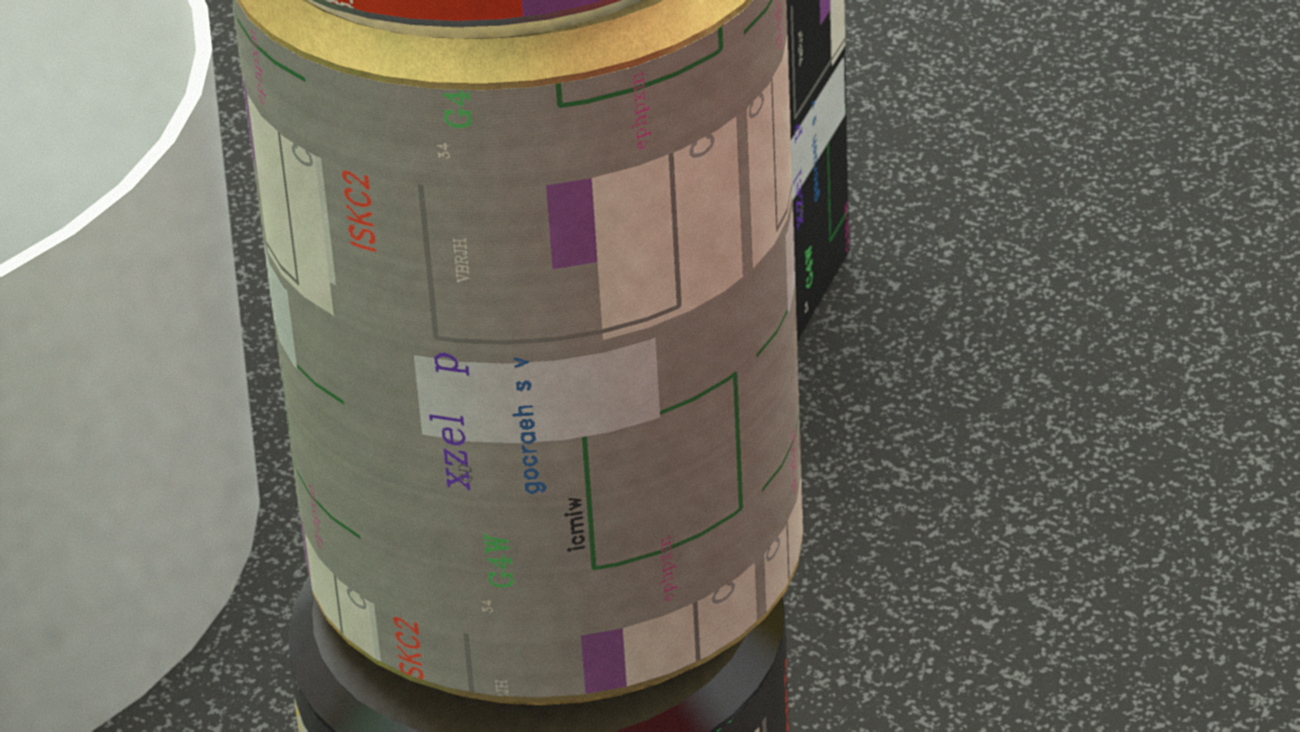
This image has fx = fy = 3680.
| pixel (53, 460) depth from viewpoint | 70.7 cm |
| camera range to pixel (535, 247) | 47.6 cm |
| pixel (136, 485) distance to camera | 73.1 cm |
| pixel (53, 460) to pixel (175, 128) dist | 6.9 cm |
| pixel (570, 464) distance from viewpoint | 49.6 cm |
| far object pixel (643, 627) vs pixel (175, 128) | Pixel (175, 128) |
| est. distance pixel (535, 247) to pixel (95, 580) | 27.8 cm |
